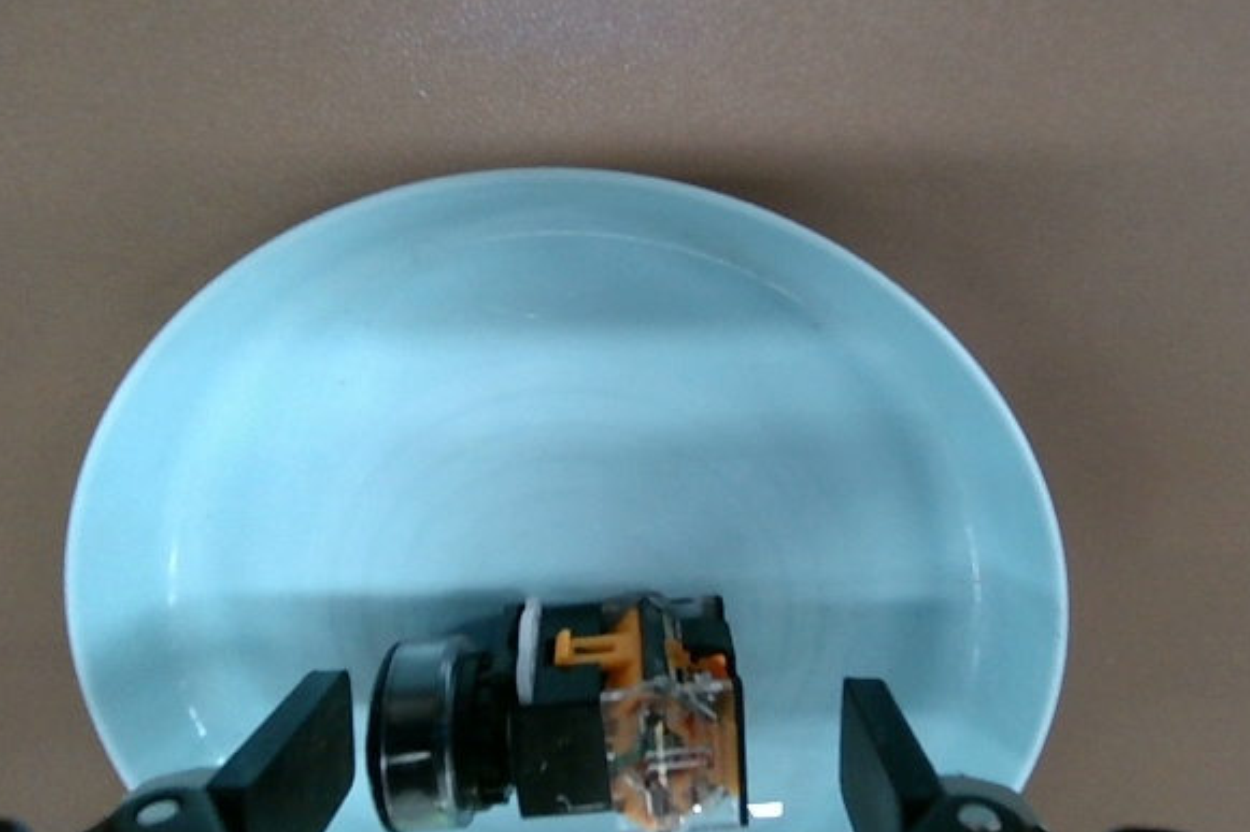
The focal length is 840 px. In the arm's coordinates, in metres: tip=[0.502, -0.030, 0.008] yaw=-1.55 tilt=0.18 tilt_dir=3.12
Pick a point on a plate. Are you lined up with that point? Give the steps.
Plate: pixel (474, 392)
Going straight down, the gripper lands at: (604, 697)
Gap right in the picture ~ -0.024 m
Gap up in the picture ~ 0.060 m
Picture right, in the arm's axes = (cos(yaw), sin(yaw)) = (cos(-1.55), sin(-1.55)) = (0.021, -1.000)
Picture up, in the arm's axes = (-sin(yaw), cos(yaw)) = (1.000, 0.021)
Move = gap right * picture right + gap up * picture up = -0.024 * (0.021, -1.000) + 0.060 * (1.000, 0.021) = (0.059, 0.025) m
Goal = tip + move = (0.502, -0.030) + (0.059, 0.025) = (0.561, -0.005) m
Distance to move = sqrt(0.059**2 + 0.025**2) = 0.064 m
Lined up (within 0.02 m)? 0.064 >= 0.02, so no
